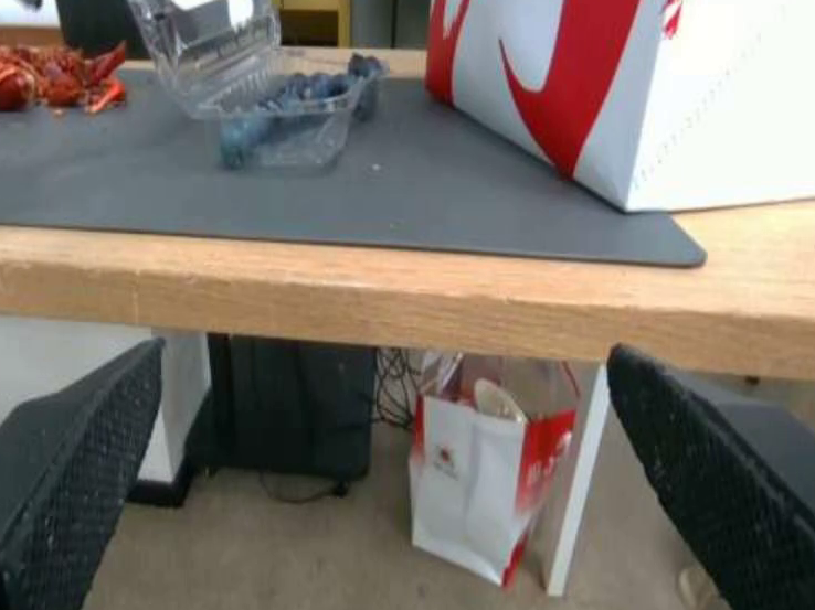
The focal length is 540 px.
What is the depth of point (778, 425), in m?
0.09
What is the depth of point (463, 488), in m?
1.07
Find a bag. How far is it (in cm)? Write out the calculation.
Location: (493, 417)
Edge pixels: (410, 456), (552, 477)
Size in the image = sqrt((552 - 410)^2 + (477 - 456)^2) = 144 px
Physical size ≈ 27.7 cm
Depth = focal length * physical size / size in the image = 540 * 27.7 / 144 = 103.9 cm
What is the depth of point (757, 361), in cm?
22.2
